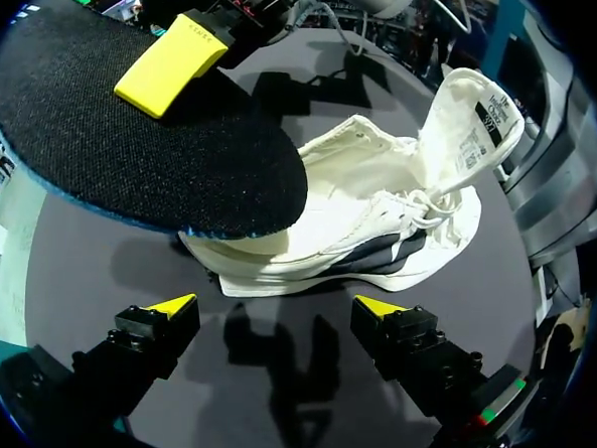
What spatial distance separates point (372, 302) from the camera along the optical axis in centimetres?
10.3

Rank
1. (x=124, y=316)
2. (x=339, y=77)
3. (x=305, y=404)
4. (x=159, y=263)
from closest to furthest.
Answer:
(x=124, y=316) → (x=305, y=404) → (x=159, y=263) → (x=339, y=77)

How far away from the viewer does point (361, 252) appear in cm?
12.2

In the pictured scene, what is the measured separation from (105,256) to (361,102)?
0.46 metres

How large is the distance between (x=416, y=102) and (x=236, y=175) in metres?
0.44

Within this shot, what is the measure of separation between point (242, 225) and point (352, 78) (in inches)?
17.36

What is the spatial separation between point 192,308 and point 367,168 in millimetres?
153

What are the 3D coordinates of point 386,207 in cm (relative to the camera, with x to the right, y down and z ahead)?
(4.3, -0.8, 9.9)

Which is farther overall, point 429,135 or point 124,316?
point 429,135

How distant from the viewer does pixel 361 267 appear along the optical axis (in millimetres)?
137

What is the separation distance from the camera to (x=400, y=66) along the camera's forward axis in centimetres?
42.7

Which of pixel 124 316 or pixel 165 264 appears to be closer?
pixel 124 316

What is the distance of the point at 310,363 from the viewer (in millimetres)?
157

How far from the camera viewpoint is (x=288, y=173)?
0.10 m

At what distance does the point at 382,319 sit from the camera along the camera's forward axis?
3.21 inches

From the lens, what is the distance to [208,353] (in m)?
0.15

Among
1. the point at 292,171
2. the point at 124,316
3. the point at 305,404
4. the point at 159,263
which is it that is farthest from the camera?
the point at 159,263

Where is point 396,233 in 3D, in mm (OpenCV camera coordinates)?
(60, 6, 121)

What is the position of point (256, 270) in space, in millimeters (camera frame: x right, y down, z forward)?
(-24, 27, 119)

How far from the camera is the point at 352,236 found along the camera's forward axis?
4.11 inches

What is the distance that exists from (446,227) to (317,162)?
4.63 inches

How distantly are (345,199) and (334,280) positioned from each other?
0.07 m
